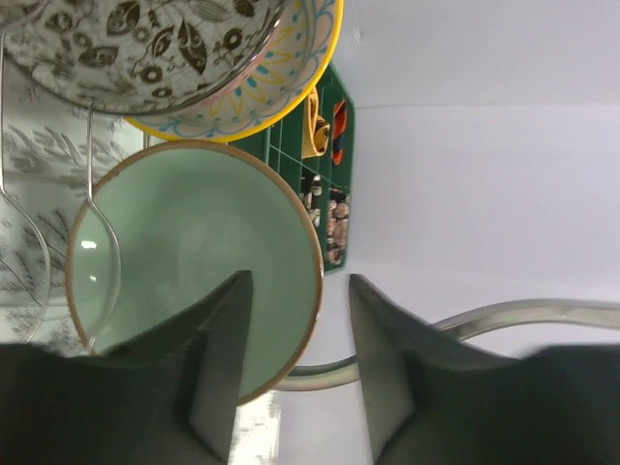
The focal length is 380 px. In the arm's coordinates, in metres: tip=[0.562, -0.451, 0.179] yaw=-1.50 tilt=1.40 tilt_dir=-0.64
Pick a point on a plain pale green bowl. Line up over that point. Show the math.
Plain pale green bowl: at (199, 212)
Where the gripper would land: (80, 271)
Error right in the picture ≈ 0.022 m
Error up in the picture ≈ 0.029 m
Picture right, in the arm's axes = (cos(yaw), sin(yaw)) = (cos(-1.50), sin(-1.50)) = (0.071, -0.997)
Picture up, in the arm's axes = (-sin(yaw), cos(yaw)) = (0.997, 0.071)
Move = error right × picture right + error up × picture up = 0.022 × (0.071, -0.997) + 0.029 × (0.997, 0.071) = (0.030, -0.020) m
Goal = tip + move = (0.562, -0.451) + (0.030, -0.020) = (0.592, -0.471) m
Length of the move = √(0.030² + (-0.020)²) = 0.036 m
Lined up before moving (within 0.02 m)? 0.036 ≥ 0.02, so no
